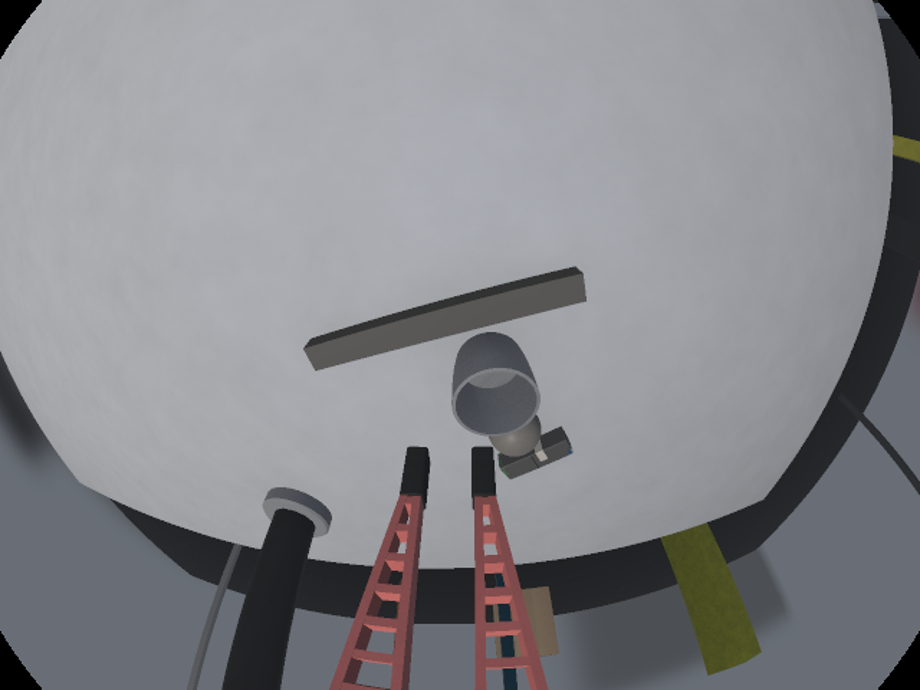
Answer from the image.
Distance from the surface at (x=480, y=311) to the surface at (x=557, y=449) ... 147 millimetres
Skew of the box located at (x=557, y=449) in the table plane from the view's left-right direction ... 31 deg
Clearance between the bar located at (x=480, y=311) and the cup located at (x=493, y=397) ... 10 millimetres
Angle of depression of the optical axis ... 60 deg
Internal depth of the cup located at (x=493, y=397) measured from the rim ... 48 millimetres
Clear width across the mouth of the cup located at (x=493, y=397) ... 52 millimetres
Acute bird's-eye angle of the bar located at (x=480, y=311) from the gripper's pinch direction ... 14 deg
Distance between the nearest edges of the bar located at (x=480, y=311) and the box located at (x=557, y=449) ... 123 millimetres
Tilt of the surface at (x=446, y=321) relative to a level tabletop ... 0 deg
